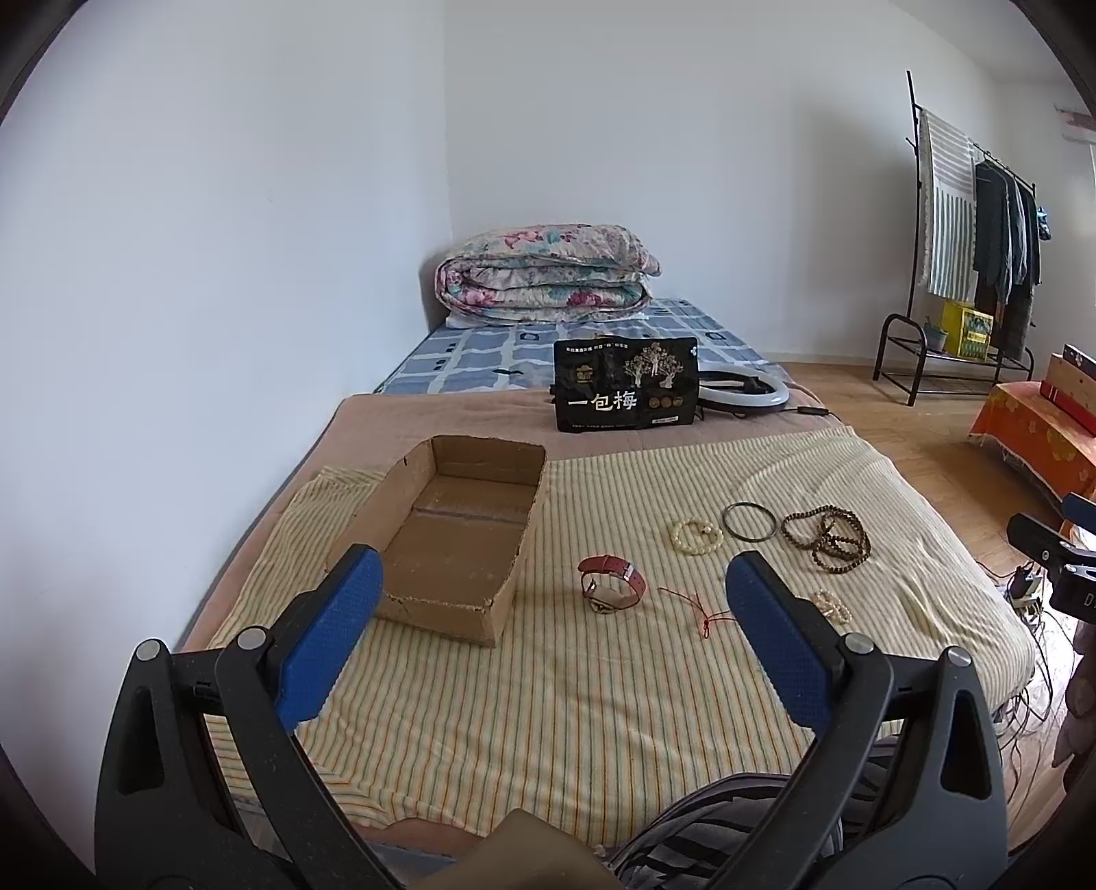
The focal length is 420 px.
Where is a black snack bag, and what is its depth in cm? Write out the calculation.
Position in the image: (610, 381)
Edges: (553, 387), (697, 378)
Span in pixels = √((697 - 553)² + (387 - 378)²) = 144 px
Real span ≈ 23.8 cm
Depth = focal length · real span / span in pixels = 420 · 23.8 / 144 = 69.4 cm
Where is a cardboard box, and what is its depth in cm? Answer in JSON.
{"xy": [446, 517], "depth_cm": 49.0}
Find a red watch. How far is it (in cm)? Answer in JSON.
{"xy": [607, 563], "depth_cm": 35.7}
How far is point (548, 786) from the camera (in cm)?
22.3
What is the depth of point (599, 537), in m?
0.459
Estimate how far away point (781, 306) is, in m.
1.830
